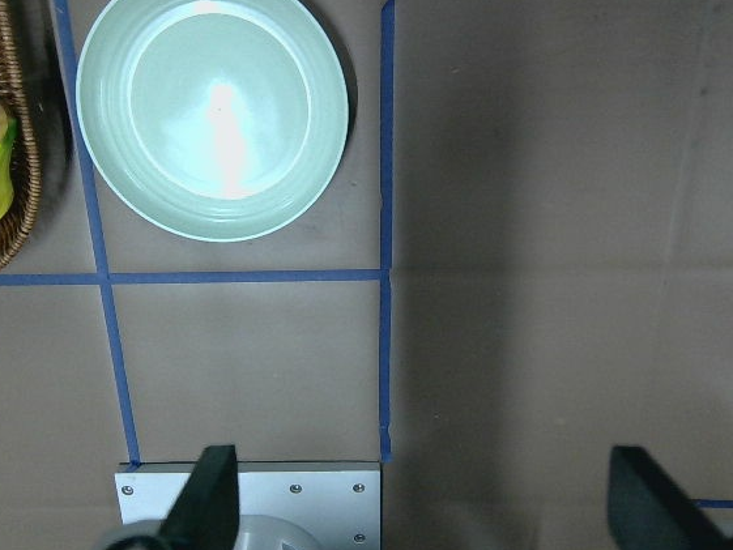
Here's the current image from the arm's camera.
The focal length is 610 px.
Point [47, 186] or point [11, 90]: which one is nearer the camera?
Point [11, 90]

What's the depth to point [387, 277]?
About 51.6 cm

What is the direct line distance between point [341, 316] and point [234, 375]?
About 11.2 cm

If I'm looking through this camera, how far away is point [341, 316]?
About 52.7 cm

Has point [98, 348] got more than 70 cm of space between it and the camera? Write 1 for yes and 0 for no.
0

If I'm looking through this camera, how far away is point [234, 375]?
About 54.4 cm

Estimate the distance from the camera to point [207, 491].
About 12.5 cm

